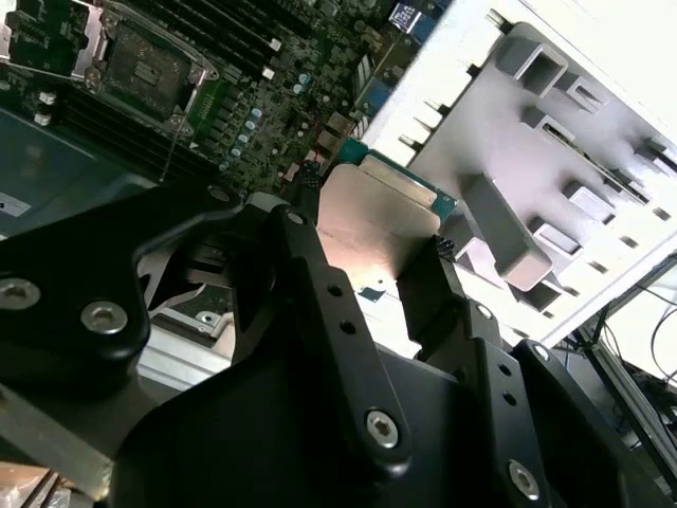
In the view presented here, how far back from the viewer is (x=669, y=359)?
5.057 feet

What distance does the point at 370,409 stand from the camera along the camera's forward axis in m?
0.064

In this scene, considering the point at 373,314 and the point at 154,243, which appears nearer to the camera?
the point at 154,243

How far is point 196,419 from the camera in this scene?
0.193 ft

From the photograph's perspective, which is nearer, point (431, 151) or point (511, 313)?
point (431, 151)

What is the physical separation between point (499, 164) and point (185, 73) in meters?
0.290

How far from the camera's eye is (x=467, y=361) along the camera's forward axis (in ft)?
0.316

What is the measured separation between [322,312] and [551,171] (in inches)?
15.44

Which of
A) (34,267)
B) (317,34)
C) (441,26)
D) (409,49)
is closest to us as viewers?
(34,267)

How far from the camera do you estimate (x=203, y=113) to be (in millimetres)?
360

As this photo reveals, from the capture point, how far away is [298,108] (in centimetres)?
35.6

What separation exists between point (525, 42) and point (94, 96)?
1.164 ft

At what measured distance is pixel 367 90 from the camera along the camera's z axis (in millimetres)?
245

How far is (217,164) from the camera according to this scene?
15.11 inches

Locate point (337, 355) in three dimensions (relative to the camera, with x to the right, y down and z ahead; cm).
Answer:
(0.0, 1.7, 7.0)

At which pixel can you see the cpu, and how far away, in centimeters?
(376, 227), 14.3 centimeters

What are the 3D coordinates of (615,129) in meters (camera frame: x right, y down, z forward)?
(0.252, -0.111, 0.375)

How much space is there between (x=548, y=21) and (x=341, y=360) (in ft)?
1.231
